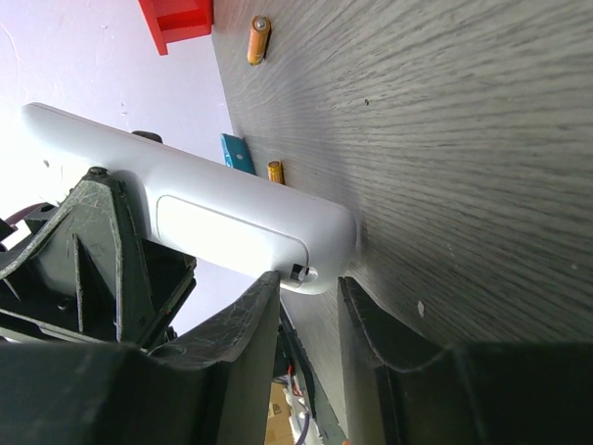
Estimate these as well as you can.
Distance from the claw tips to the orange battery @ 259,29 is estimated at 14.1cm.
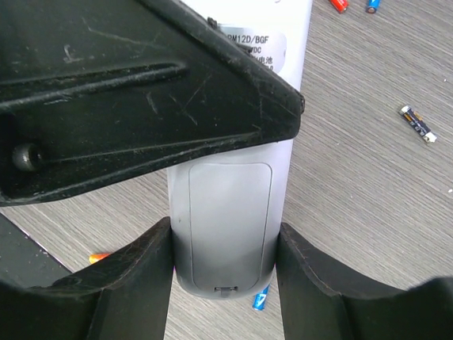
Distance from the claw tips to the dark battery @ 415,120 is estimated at 24.0cm.
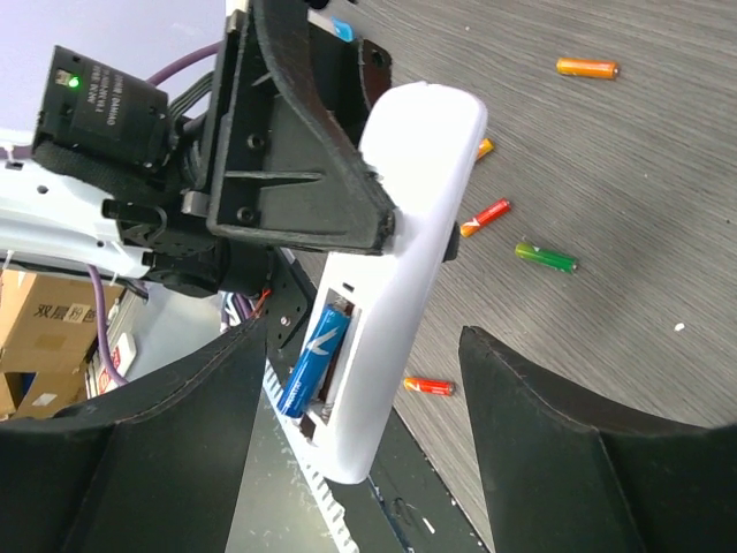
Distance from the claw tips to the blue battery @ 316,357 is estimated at 2.2cm.
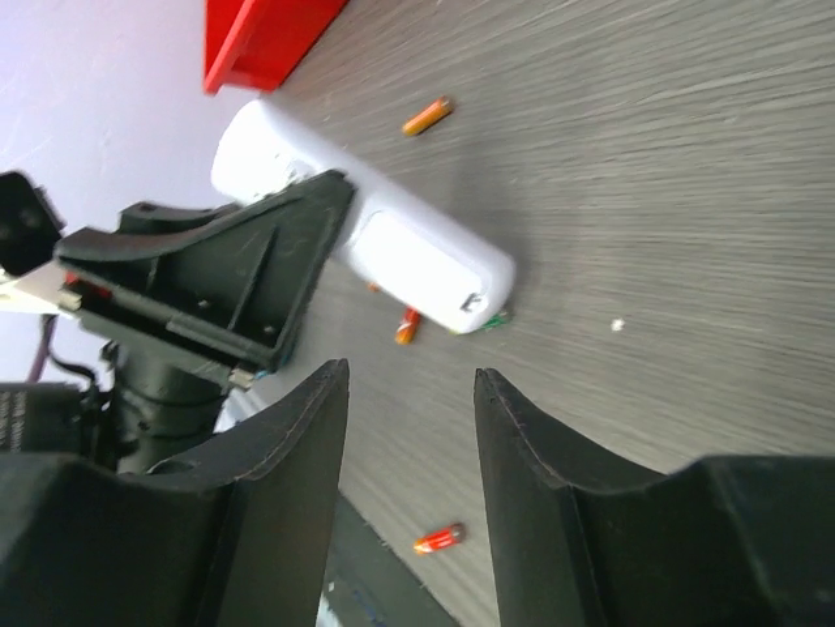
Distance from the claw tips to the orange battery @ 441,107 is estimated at 20.7cm.
